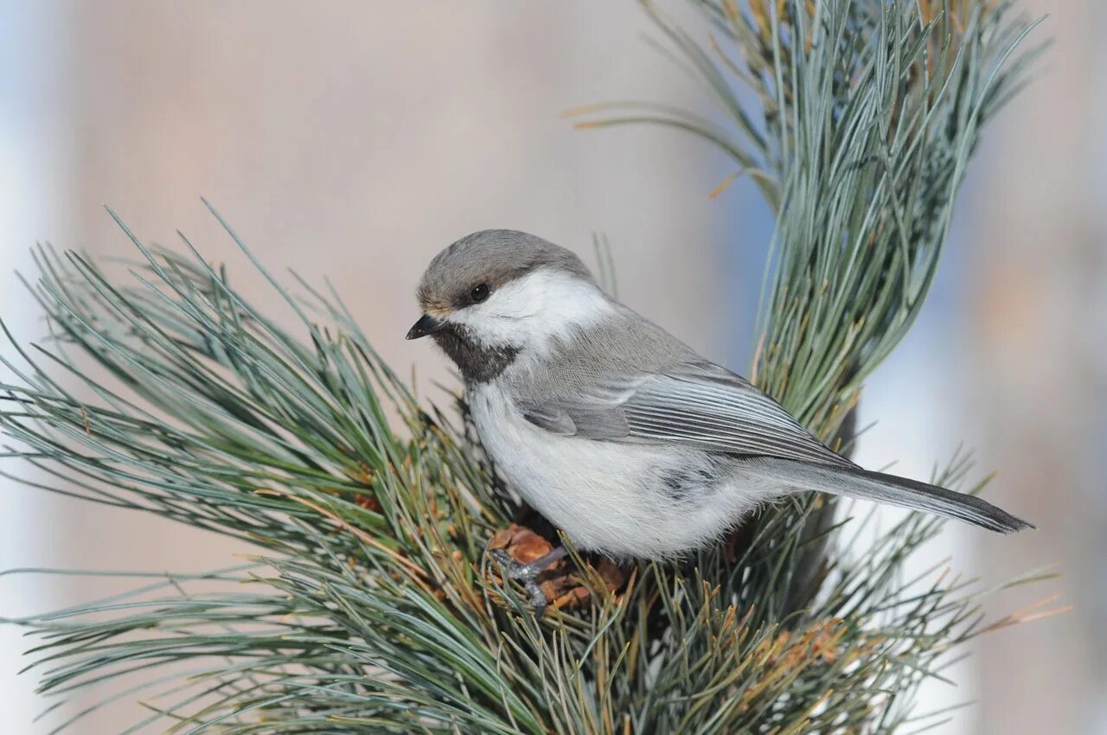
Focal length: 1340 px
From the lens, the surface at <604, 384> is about 275 mm away.
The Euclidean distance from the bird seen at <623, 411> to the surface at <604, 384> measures 8 mm.
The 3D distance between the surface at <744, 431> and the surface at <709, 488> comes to 13 mm.
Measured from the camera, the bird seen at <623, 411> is 269 mm away.
